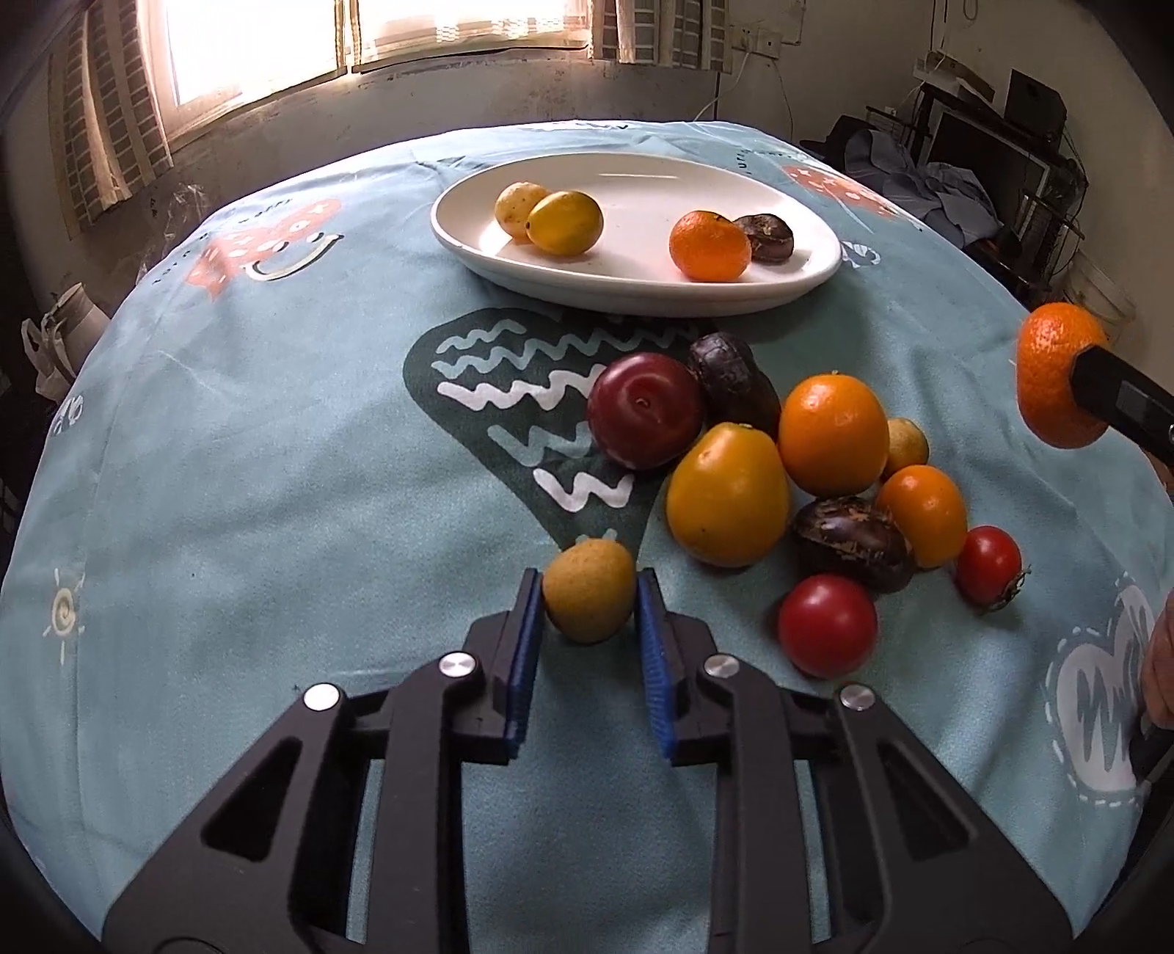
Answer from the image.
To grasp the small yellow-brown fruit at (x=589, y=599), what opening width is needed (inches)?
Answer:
0.9
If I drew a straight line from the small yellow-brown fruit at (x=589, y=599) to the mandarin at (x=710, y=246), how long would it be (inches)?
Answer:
7.1
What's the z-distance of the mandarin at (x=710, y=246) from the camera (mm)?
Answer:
202
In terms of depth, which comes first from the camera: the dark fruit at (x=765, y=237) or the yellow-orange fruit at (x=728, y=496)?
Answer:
yellow-orange fruit
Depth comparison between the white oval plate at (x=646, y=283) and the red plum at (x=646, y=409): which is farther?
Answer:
white oval plate
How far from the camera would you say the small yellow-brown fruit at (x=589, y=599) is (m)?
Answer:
0.108
